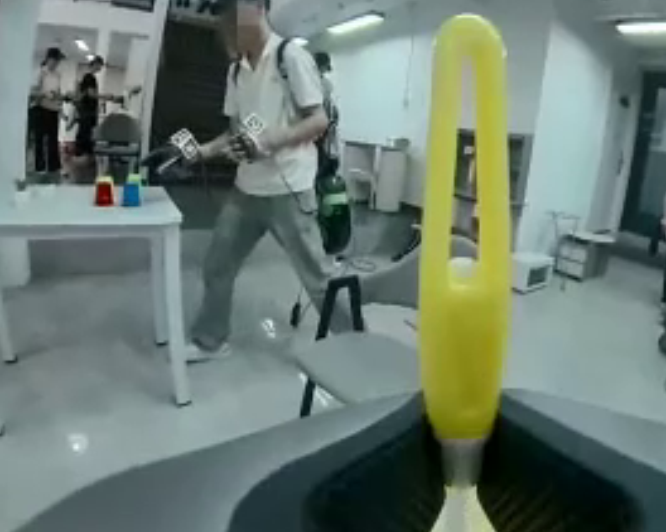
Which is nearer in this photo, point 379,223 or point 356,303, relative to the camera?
point 356,303

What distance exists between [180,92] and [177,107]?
0.17 m

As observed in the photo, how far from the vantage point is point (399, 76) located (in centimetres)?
417.0

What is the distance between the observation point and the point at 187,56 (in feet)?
13.16

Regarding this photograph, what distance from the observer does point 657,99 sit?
10.677 feet

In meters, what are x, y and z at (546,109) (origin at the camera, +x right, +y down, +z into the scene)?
(1.809, -1.360, 2.752)

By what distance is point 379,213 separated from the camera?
13.595 ft

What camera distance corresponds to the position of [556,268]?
334.7 centimetres

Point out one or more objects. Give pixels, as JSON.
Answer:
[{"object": "yellow brush", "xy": [465, 230]}]

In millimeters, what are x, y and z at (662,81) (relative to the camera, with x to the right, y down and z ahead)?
(3931, -2224, 3132)

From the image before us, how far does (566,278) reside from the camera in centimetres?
324.3

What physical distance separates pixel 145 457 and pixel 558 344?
2.21m

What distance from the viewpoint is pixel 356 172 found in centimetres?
445.7

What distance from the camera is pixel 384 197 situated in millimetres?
4198

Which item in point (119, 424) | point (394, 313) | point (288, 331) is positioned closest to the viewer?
point (119, 424)

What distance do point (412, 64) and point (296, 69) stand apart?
127.30 inches

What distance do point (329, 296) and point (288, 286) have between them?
160.5 cm

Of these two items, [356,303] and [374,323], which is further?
[374,323]
